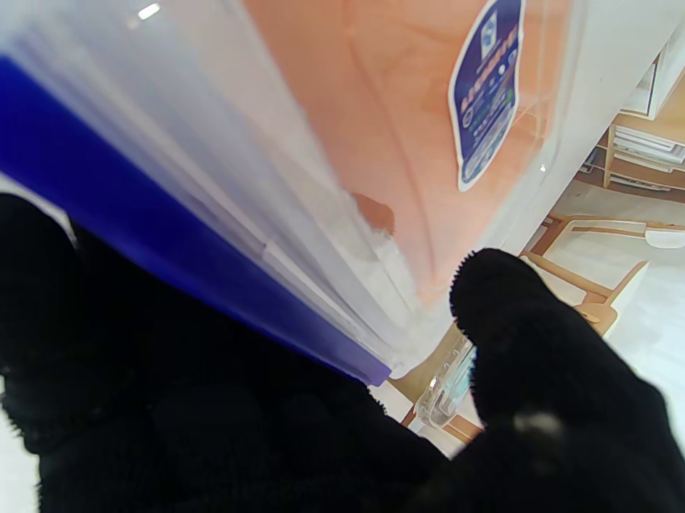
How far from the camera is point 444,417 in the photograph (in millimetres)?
344

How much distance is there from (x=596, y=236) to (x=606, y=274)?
0.243ft

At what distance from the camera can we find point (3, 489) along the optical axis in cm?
14.0

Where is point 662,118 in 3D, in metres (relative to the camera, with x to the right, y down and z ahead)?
(0.532, -0.230, 0.638)

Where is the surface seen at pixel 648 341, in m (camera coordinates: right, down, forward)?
(0.381, 0.106, 0.475)

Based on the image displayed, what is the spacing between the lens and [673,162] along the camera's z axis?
619 mm

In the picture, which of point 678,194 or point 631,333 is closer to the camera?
point 631,333

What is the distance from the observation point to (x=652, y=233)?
56.4cm

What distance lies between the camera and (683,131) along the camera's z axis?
616 millimetres

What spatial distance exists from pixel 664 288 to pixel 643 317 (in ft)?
0.18

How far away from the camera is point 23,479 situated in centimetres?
14.4

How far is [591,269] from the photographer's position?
22.51 inches

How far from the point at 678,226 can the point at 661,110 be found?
8.69 inches

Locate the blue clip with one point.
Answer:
(118, 214)

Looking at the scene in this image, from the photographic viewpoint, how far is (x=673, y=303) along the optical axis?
0.49 meters

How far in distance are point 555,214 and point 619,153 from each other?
6.45 inches
